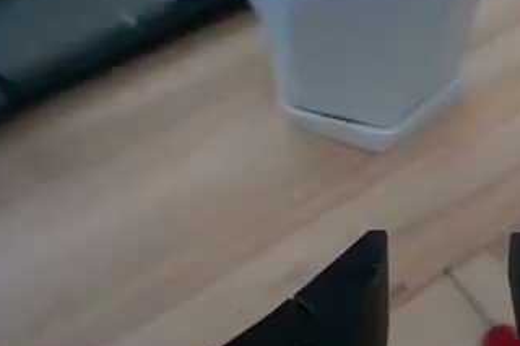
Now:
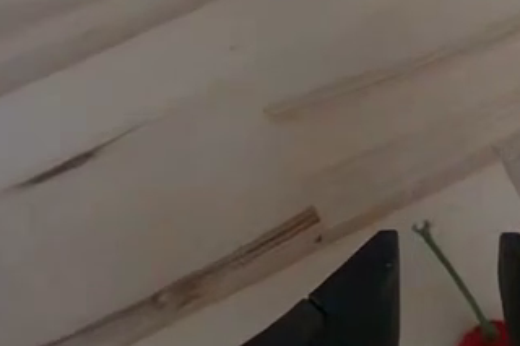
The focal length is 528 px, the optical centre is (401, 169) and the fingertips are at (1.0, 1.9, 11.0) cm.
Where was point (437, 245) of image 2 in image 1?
[456, 278]
